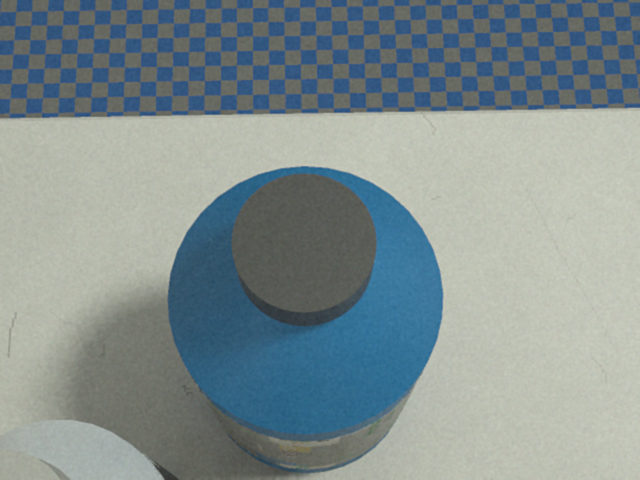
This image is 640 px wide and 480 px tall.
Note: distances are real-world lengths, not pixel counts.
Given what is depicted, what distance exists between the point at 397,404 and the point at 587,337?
0.120 m

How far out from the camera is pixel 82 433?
0.817 feet

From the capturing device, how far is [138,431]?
36.4 cm

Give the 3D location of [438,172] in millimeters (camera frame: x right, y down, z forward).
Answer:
(42, -24, 392)

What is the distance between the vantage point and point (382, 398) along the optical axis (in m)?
0.261

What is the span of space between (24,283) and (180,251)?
0.126m

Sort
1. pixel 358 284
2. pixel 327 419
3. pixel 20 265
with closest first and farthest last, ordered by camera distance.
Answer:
pixel 358 284
pixel 327 419
pixel 20 265

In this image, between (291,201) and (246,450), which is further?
(246,450)

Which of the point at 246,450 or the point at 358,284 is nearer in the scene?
the point at 358,284

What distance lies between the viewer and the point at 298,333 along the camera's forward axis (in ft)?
0.793

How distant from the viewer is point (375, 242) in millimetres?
228

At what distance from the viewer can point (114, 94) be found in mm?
1301

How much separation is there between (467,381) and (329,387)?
12.7 centimetres

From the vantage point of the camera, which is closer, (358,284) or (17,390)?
(358,284)

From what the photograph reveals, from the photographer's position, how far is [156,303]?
0.377 metres

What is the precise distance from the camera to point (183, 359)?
26.6cm

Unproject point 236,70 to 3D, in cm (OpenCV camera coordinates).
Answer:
(-9.9, -20.1, 131.1)

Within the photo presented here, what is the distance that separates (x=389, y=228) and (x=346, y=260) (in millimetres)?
37

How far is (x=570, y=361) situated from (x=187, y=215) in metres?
0.141

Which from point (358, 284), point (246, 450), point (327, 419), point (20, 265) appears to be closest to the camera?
point (358, 284)

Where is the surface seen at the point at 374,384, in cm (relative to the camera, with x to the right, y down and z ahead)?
(1.3, 3.4, 25.7)

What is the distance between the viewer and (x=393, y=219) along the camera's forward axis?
0.267m
